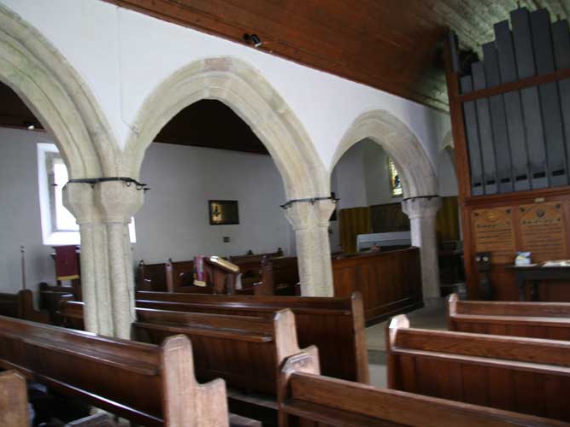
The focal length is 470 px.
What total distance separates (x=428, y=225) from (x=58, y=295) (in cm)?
546

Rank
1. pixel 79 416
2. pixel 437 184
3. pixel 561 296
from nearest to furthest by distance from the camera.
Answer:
pixel 79 416 → pixel 561 296 → pixel 437 184

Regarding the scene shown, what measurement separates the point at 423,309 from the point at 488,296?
4.54ft

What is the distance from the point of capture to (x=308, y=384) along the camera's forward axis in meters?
1.51

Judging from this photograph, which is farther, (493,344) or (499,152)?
(499,152)

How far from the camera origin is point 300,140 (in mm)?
5417

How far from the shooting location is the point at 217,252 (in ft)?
30.5

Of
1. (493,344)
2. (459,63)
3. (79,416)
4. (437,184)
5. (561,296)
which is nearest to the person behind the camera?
(493,344)

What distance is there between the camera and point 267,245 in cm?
1032

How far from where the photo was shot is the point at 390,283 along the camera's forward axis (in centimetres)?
660

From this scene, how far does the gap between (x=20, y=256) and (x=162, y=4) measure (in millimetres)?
4578

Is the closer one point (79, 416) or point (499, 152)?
point (79, 416)

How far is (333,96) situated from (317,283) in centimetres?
230

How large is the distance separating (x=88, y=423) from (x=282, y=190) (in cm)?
941

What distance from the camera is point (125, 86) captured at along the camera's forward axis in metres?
3.78

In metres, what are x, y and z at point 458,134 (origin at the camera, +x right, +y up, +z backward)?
(2.26, 1.03, -6.11)

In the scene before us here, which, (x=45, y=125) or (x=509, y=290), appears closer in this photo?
(x=45, y=125)

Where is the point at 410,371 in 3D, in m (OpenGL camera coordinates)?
(0.56, -0.71, -2.09)

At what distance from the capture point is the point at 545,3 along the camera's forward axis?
6.41m

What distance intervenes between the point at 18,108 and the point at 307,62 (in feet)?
13.3

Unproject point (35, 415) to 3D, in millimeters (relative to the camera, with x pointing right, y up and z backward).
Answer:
(-1169, -947, -2173)

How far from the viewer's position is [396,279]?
6702 mm

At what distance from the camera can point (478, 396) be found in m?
1.93
